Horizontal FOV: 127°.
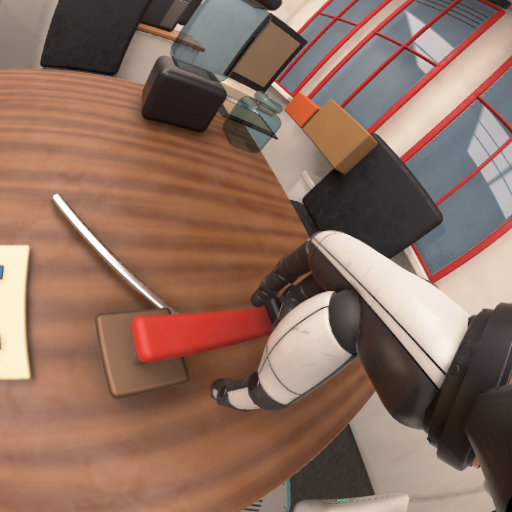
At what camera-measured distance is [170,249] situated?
0.29 m

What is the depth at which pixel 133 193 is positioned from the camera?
11.62 inches

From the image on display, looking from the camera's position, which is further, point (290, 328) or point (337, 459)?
point (337, 459)

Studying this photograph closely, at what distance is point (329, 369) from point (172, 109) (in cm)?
52.1

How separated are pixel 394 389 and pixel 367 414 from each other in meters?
1.59

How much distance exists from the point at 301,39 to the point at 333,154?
662 millimetres

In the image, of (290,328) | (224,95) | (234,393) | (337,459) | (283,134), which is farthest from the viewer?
(283,134)

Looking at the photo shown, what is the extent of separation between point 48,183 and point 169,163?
0.716 feet

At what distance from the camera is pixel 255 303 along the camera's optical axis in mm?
260

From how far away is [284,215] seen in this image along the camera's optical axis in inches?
20.05

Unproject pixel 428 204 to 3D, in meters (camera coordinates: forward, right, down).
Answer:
(0.673, 0.641, -0.191)

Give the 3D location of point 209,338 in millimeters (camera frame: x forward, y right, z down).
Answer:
(157, -34, 60)

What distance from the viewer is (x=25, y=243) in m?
0.16

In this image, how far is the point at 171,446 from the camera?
15.9 cm

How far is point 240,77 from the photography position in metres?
0.91

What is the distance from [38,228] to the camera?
0.596 ft

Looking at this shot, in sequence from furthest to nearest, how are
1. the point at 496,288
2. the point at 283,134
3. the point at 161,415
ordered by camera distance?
the point at 283,134 → the point at 496,288 → the point at 161,415

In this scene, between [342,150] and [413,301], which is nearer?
[413,301]

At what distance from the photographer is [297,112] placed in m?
1.00

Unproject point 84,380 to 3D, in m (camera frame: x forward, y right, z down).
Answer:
(0.148, -0.158, 0.115)

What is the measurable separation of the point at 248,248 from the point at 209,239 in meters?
0.07

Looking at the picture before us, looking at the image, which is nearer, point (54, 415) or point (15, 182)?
point (54, 415)

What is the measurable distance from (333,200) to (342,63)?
111.1cm
